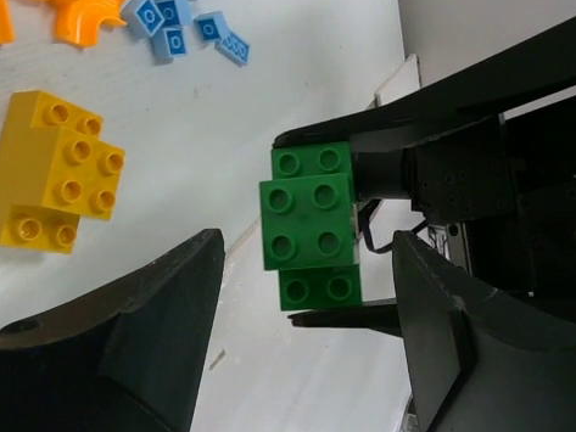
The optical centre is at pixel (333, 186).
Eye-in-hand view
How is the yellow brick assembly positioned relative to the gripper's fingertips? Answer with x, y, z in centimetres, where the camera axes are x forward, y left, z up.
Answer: 2.8, 9.8, 2.1
